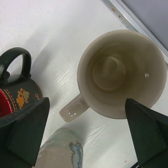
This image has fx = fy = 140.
- Distance of the cream mug at column 120, row 72 relative to the pale floral mug at column 62, row 150? Answer in cm.
- 17 centimeters.
- the depth at the cream mug at column 120, row 72? Answer in cm.
- 27 centimeters.
- Distance from camera: which is greater, the pale floral mug at column 62, row 150 or the surface at column 141, row 8?
- The surface at column 141, row 8.
